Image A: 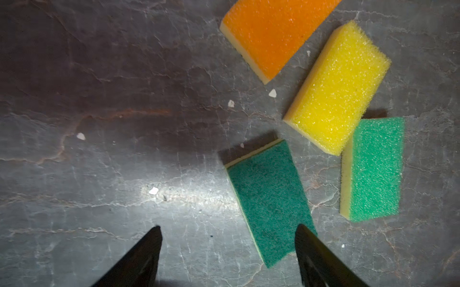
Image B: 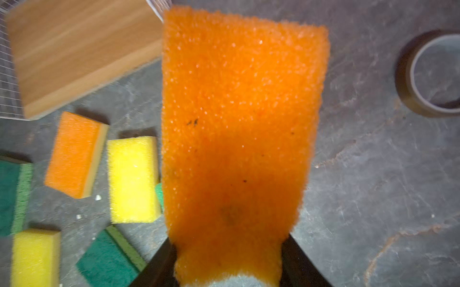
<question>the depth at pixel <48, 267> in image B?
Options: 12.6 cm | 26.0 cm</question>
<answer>26.0 cm</answer>
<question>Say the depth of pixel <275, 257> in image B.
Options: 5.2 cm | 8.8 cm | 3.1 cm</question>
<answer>8.8 cm</answer>
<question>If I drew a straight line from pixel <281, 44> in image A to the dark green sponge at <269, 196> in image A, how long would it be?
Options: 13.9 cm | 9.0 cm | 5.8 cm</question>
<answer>13.9 cm</answer>
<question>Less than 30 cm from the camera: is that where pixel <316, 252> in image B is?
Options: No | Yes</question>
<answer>Yes</answer>
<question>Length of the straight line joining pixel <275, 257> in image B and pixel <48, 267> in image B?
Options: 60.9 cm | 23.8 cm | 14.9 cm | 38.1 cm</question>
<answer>38.1 cm</answer>
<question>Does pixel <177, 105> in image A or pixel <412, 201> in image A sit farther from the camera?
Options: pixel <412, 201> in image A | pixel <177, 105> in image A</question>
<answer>pixel <412, 201> in image A</answer>
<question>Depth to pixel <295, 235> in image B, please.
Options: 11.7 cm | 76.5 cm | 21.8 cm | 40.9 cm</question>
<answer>21.8 cm</answer>
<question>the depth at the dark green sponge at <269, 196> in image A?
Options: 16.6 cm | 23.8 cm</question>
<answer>16.6 cm</answer>
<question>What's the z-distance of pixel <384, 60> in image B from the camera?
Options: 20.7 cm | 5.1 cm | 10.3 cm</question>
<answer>20.7 cm</answer>
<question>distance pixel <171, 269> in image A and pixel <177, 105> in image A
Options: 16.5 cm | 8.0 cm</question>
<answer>16.5 cm</answer>
